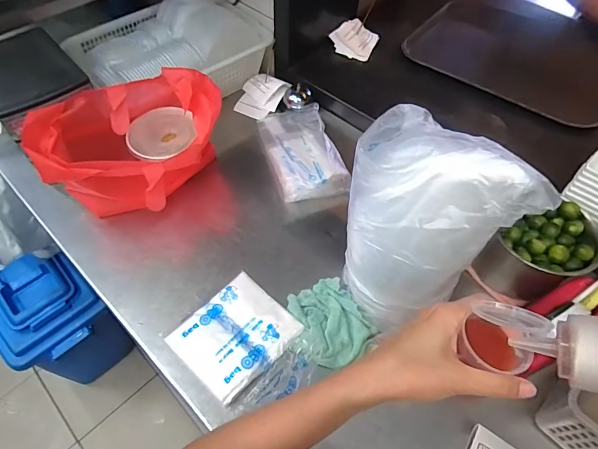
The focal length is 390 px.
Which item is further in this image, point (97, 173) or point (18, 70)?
point (18, 70)

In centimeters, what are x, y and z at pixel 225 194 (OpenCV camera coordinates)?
(-15.2, -6.2, 80.8)

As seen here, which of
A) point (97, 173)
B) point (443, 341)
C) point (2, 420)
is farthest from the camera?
point (2, 420)

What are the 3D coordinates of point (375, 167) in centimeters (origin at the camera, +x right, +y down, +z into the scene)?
(8.6, -6.4, 45.1)

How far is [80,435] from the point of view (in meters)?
1.229

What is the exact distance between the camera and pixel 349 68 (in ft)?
3.102

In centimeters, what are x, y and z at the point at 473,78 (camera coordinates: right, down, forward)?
(40.5, -33.9, 93.9)

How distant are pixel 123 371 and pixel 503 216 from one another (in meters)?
1.392

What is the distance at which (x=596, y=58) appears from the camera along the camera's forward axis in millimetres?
951

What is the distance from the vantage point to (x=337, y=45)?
94.5 cm

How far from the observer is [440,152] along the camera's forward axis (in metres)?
0.404

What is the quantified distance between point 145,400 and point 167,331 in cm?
92.4

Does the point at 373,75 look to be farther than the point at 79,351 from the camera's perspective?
No

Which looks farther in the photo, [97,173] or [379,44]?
[379,44]

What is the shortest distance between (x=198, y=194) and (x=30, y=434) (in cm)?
106.3

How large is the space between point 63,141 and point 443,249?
609mm

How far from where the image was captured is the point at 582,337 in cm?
25.9

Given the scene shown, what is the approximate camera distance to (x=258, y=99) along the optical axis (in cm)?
87.2

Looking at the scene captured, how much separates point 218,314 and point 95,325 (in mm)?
648

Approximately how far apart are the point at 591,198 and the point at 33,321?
121.8 cm

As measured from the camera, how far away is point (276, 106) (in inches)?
34.28

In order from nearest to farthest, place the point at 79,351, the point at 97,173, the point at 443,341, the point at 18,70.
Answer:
1. the point at 443,341
2. the point at 97,173
3. the point at 18,70
4. the point at 79,351

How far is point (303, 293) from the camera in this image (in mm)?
624
